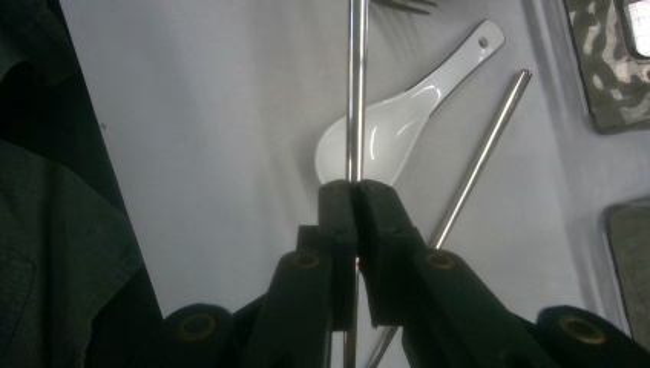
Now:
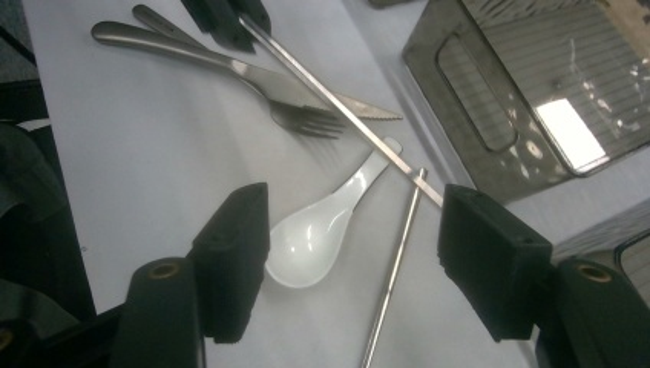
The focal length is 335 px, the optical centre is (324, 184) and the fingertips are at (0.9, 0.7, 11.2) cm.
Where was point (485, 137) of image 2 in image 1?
[636, 31]
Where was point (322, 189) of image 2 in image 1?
[394, 84]
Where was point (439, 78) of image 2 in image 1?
out of view
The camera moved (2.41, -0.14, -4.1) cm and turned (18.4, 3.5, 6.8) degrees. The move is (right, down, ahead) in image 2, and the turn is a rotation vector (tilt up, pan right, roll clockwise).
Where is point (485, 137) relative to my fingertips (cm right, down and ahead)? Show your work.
Match in image 1: (636, 31)
Lens distortion: small
Corrected for the turn = (636, 31) rotated by (-18.4, -3.5, -6.8) degrees = (562, 123)
Disparity in x = 562 − 485 = 77 px
Pixels from centre = 562 − 324 = 238 px
Depth = (focal length × move right − pixels from centre × move ahead) ÷ disparity = (335 × 2.41 − 238 × (-4.1)) ÷ 77 = (807.35 − (-975.8)) ÷ 77 = 1783.15 ÷ 77 = 23.2 cm
Right of the camera = (x − centre x) × depth ÷ focal length = (485 − 324) × 23.2 ÷ 335 = 11.1 cm
Down from the camera = (y − centre y) × depth ÷ focal length = (137 − 184) × 23.2 ÷ 335 = -3.3 cm
From the fingertips = (right, down, depth) − fingertips = (11.1, -3.3, 23.2) − (0.9, 0.7, 11.2) = (10.2, -4.0, 12.0) cm
Would the fingertips close on that exact spot? no
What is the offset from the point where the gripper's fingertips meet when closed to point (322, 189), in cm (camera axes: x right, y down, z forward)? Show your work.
Match in image 1: (394, 84)
Lens distortion: small
Corrected for the turn = (394, 84) rotated by (-18.4, -3.5, -6.8) degrees = (365, 189)
Disparity in x = 365 − 322 = 43 px
Pixels from centre = 365 − 324 = 41 px
Depth = (focal length × move right − pixels from centre × move ahead) ÷ disparity = (335 × 2.41 − 41 × (-4.1)) ÷ 43 = (807.35 − (-168.1)) ÷ 43 = 975.45 ÷ 43 = 22.7 cm
Right of the camera = (x − centre x) × depth ÷ focal length = (322 − 324) × 22.7 ÷ 335 = -0.1 cm
Down from the camera = (y − centre y) × depth ÷ focal length = (189 − 184) × 22.7 ÷ 335 = 0.3 cm
From the fingertips = (right, down, depth) − fingertips = (-0.1, 0.3, 22.7) − (0.9, 0.7, 11.2) = (-1.0, -0.4, 11.5) cm
Would the fingertips close on that exact spot? no
